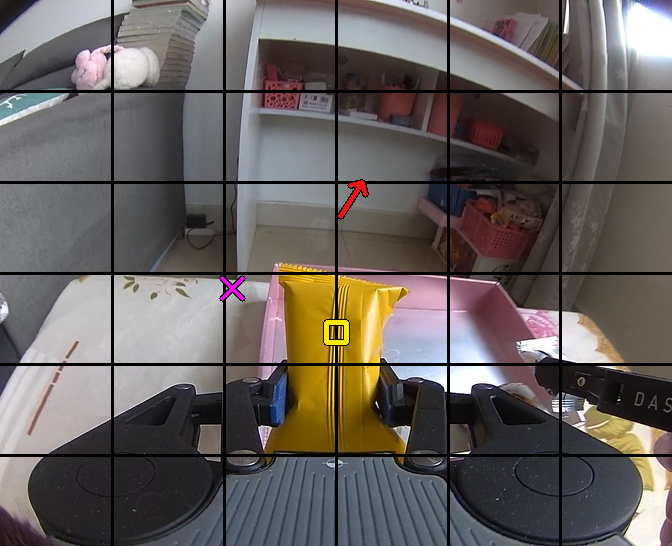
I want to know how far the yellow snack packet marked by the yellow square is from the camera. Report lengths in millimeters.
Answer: 110 millimetres
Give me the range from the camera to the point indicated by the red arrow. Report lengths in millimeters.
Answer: 1098 millimetres
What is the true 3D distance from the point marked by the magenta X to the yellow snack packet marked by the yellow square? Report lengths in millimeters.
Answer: 239 millimetres
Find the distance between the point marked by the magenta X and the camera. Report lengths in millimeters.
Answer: 321 millimetres
